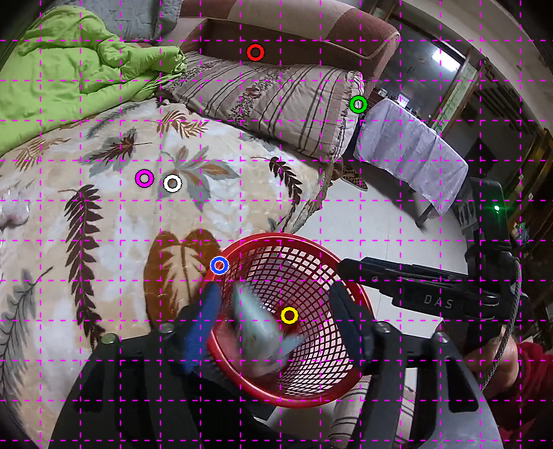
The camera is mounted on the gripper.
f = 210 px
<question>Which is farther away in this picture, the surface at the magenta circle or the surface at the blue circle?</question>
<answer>the surface at the magenta circle</answer>
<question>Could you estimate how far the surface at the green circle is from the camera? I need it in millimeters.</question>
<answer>466mm</answer>
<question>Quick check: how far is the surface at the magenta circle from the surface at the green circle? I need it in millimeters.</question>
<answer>530mm</answer>
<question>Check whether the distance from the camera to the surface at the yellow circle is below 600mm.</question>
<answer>yep</answer>
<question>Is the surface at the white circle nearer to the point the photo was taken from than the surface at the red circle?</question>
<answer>yep</answer>
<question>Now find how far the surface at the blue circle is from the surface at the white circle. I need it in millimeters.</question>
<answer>149mm</answer>
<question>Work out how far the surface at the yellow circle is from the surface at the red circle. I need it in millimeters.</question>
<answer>826mm</answer>
